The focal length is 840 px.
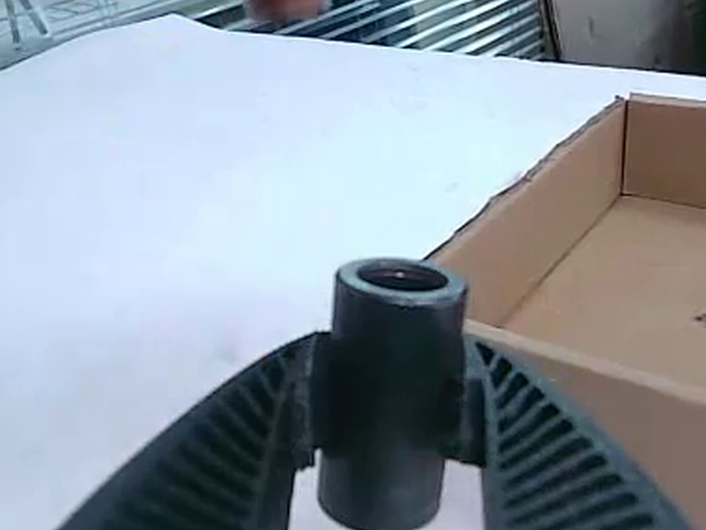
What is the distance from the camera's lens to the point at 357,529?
0.13m

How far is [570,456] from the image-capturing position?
0.10m

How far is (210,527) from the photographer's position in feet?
0.30

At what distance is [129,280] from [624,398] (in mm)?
221

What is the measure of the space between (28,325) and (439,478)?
0.24 metres

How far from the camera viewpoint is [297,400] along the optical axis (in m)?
0.12

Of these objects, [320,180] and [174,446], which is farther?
[320,180]

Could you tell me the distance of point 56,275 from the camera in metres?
0.36

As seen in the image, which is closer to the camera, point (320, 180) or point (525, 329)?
point (525, 329)

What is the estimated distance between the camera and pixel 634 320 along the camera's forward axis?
258 mm

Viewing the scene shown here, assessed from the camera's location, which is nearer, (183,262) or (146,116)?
(183,262)

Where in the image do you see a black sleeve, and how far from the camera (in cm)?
(395, 389), 12.0 cm

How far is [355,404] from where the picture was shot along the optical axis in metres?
0.12

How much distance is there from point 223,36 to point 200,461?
0.62 meters

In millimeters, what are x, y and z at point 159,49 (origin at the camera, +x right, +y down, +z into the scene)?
(-151, -169, 670)

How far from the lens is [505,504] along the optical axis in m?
0.09

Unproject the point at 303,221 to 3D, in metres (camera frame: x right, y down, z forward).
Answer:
(-0.021, -0.019, 0.367)

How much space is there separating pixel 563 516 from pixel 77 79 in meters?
0.61
